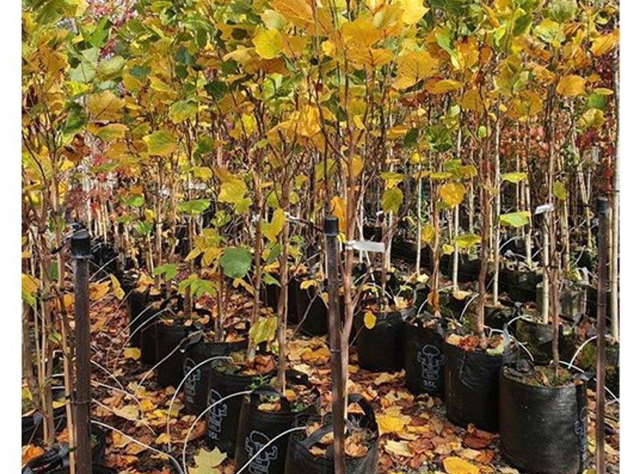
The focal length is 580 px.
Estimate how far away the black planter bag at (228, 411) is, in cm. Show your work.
Edges: (246, 367), (208, 447)
Physical size ≈ 22.9 cm
Size in pixels = √((246 − 208)² + (447 − 367)²) = 89 px
Depth = focal length × physical size ÷ size in pixels = 580 × 22.9 ÷ 89 = 149.2 cm
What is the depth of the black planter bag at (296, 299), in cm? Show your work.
Edges: (295, 278), (293, 325)
Physical size ≈ 22.9 cm
Size in pixels = √((295 − 293)² + (325 − 278)²) = 47 px
Depth = focal length × physical size ÷ size in pixels = 580 × 22.9 ÷ 47 = 282.6 cm
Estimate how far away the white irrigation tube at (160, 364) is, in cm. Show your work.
Edges: (140, 361), (184, 361)
Physical size ≈ 13.8 cm
Size in pixels = 184 − 140 = 44 px
Depth = focal length × physical size ÷ size in pixels = 580 × 13.8 ÷ 44 = 181.9 cm
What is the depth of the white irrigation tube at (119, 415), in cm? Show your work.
Edges: (91, 407), (147, 413)
Physical size ≈ 16.0 cm
Size in pixels = √((147 − 91)² + (413 − 407)²) = 56 px
Depth = focal length × physical size ÷ size in pixels = 580 × 16.0 ÷ 56 = 165.7 cm
